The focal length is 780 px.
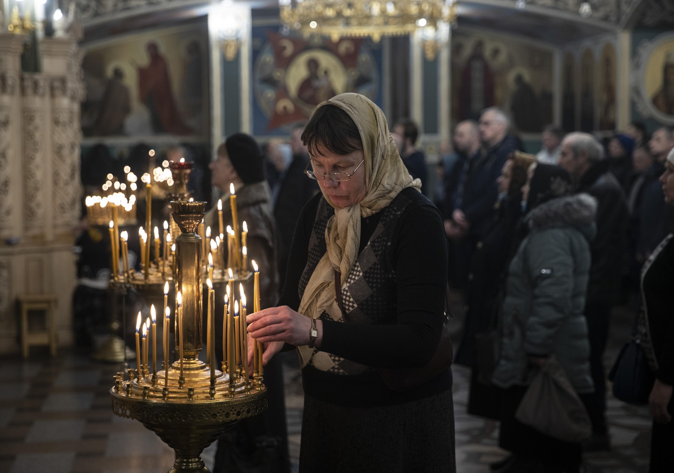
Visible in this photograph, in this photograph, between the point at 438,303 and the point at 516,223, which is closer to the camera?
the point at 438,303

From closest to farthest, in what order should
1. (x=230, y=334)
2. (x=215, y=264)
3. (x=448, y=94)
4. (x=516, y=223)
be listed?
(x=230, y=334) < (x=215, y=264) < (x=516, y=223) < (x=448, y=94)

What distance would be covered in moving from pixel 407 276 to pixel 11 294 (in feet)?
19.7

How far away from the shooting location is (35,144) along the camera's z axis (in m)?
7.00

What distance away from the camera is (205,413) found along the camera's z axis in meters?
1.64

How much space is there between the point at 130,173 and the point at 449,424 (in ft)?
6.38

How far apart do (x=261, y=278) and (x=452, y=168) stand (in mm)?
4985

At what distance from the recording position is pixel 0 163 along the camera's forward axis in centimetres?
677

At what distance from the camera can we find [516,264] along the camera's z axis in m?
3.58

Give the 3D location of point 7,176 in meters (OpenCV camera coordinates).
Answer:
(-2.89, -0.52, 6.82)

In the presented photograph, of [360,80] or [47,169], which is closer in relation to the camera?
[47,169]

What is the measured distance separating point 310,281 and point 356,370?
0.85 ft

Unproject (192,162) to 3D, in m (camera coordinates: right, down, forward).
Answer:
(-0.53, -0.27, 2.85)

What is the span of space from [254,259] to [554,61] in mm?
13729

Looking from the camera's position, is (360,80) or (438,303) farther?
(360,80)

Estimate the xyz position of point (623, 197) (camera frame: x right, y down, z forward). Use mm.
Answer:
(1882, -253, 5102)

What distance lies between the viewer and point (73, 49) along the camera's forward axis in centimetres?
729

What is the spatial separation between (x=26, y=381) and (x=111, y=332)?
1.03m

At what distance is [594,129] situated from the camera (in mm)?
14445

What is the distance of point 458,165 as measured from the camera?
306 inches

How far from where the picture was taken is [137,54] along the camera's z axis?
14984mm

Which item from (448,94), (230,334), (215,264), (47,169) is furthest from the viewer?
(448,94)

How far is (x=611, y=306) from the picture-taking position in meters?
4.43
